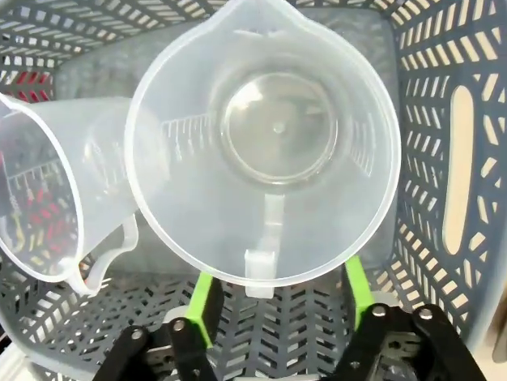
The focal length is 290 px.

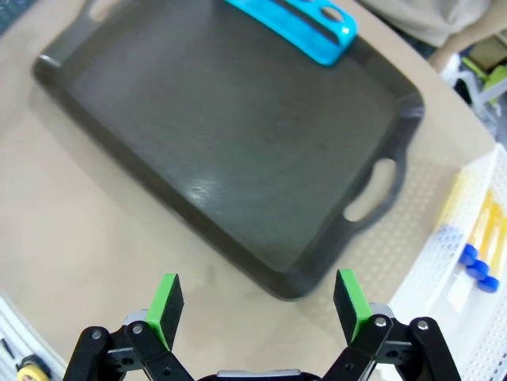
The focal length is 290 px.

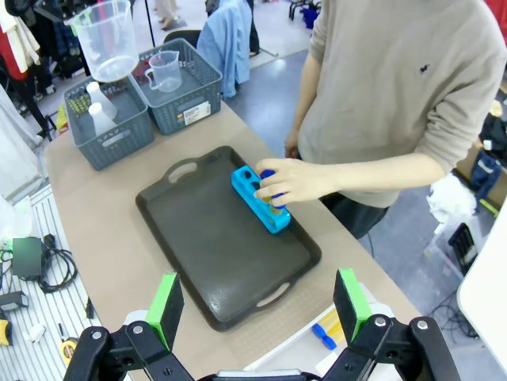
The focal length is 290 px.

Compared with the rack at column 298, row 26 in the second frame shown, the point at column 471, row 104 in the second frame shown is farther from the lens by 88 centimeters.
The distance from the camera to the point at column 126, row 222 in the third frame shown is 67 centimeters.
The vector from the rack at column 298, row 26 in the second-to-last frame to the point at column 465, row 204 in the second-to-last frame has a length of 27 centimeters.
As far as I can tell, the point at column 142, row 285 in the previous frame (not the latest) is 25 centimeters from the camera.
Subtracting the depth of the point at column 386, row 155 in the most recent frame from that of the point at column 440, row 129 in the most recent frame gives -15 centimeters.
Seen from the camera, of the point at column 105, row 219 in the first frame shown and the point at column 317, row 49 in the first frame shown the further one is the point at column 105, row 219 in the first frame shown.
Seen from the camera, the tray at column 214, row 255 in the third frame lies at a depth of 63 centimeters.
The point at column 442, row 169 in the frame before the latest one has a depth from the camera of 31 centimeters.
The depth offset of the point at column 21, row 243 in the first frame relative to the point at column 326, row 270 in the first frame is 3 centimeters.
